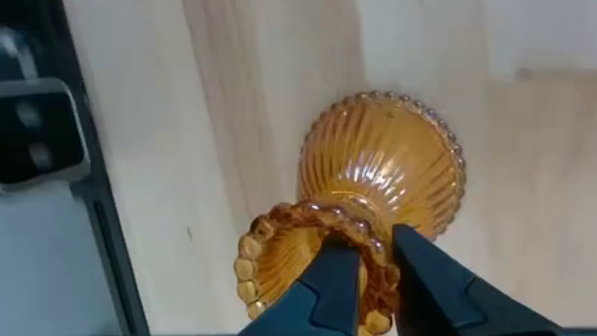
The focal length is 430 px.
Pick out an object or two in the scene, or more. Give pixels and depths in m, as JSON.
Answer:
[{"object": "amber candle holder", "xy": [381, 179], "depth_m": 0.127}]

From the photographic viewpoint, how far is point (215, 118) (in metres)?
0.197

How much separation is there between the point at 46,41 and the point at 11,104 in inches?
1.78

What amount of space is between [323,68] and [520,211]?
96 millimetres

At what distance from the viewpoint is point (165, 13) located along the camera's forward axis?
7.62 inches

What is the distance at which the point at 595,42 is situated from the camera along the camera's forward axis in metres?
0.135

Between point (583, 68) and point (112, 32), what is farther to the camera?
point (112, 32)

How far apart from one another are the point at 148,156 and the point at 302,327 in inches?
6.88

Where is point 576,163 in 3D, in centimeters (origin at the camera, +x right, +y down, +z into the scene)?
(10.2, -0.2, 14.6)

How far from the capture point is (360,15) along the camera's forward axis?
0.163 meters

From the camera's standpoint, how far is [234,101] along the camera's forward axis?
0.191 meters

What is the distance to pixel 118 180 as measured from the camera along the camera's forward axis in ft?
0.743

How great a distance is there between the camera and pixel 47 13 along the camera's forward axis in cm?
21.5

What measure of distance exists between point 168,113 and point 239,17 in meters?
0.057

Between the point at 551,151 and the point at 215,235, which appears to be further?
the point at 215,235

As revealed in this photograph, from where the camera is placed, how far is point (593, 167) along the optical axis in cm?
14.4

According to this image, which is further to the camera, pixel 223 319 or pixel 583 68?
pixel 223 319

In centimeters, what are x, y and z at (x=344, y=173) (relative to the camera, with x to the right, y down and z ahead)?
(1.4, 0.2, 13.0)
